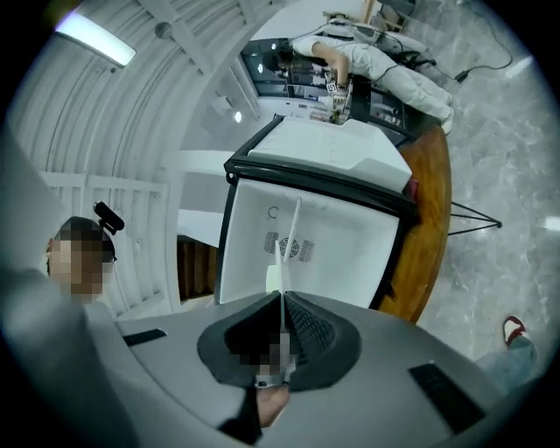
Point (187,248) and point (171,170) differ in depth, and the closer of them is point (171,170).
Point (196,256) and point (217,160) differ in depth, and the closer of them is point (217,160).
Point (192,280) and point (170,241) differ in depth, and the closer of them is point (170,241).
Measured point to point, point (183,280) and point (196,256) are 0.73m apart.
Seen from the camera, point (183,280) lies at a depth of 2.88m.
